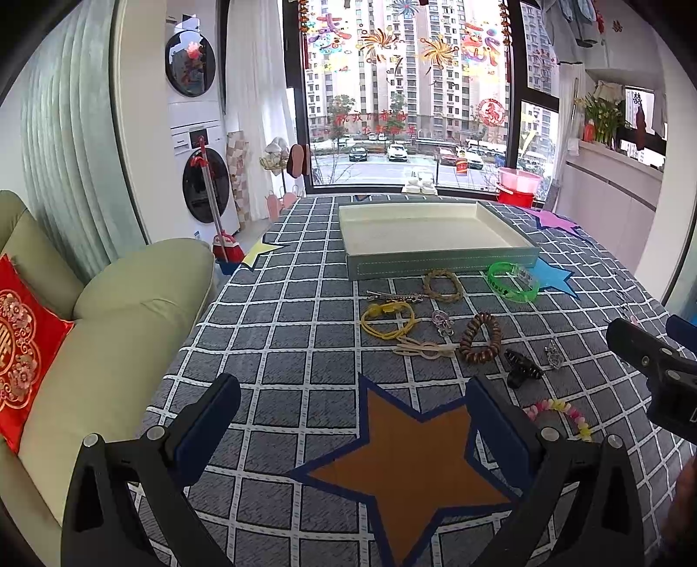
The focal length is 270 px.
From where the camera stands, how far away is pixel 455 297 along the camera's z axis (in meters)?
0.285

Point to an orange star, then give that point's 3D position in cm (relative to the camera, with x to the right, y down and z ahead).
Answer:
(405,462), at (3.6, 11.0, 15.3)

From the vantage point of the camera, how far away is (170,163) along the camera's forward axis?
2.634 feet

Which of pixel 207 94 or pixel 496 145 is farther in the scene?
pixel 496 145

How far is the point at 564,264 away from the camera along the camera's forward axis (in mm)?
349

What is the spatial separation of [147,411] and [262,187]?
6.615 ft

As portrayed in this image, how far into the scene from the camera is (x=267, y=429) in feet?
0.577

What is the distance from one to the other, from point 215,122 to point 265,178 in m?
0.614

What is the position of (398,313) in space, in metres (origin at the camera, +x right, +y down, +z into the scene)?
(0.049, 0.016, 0.276)

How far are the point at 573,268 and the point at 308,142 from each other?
2119mm

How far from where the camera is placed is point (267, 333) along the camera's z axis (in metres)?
0.260

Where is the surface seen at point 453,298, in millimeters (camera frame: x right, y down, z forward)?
(113, 1, 284)

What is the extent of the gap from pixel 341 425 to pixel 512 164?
2419 mm

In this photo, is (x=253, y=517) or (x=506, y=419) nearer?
(x=506, y=419)

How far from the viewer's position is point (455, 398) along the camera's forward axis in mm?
191

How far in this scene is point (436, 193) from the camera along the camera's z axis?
187.3 centimetres

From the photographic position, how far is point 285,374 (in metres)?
0.218
